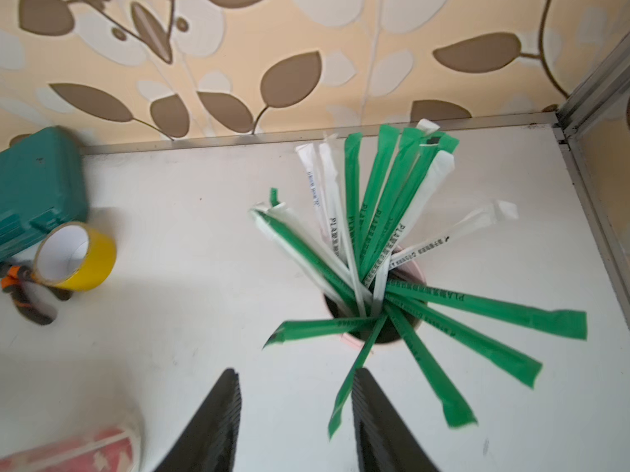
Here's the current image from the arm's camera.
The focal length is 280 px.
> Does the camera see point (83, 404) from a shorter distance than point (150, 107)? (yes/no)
yes
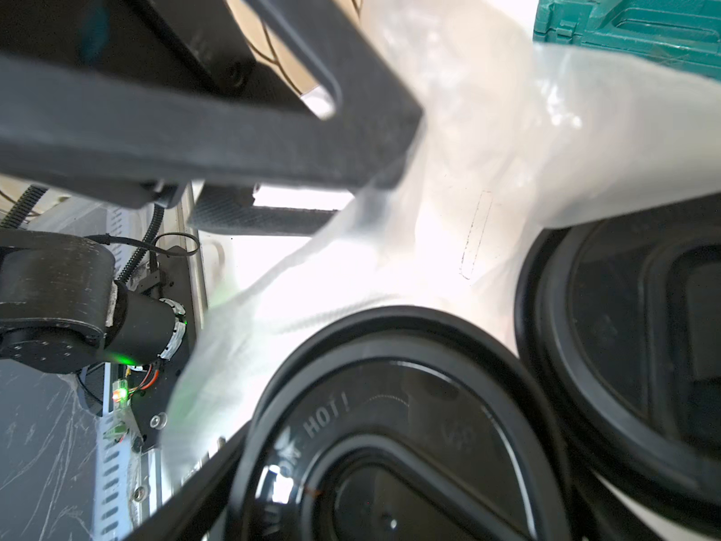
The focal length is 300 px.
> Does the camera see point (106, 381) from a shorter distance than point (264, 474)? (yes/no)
no
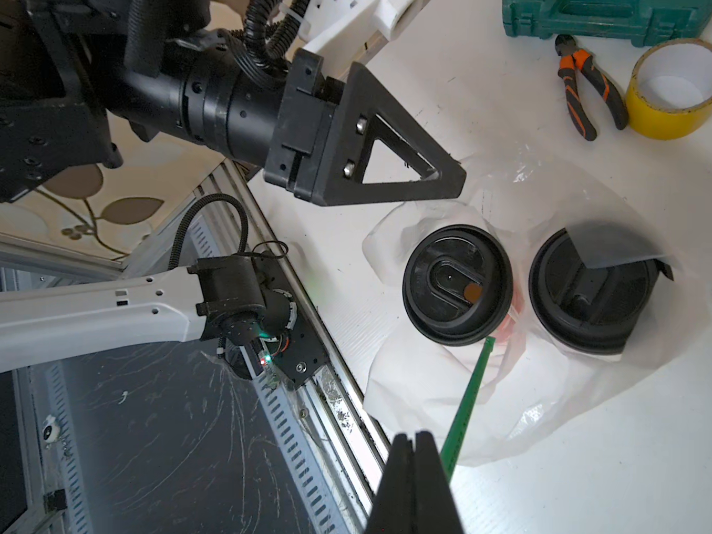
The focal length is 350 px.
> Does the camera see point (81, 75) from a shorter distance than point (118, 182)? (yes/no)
yes
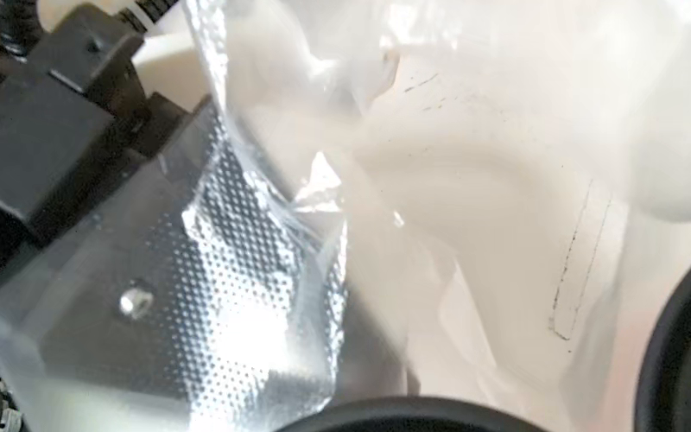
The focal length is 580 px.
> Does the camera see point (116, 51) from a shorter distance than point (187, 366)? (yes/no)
no
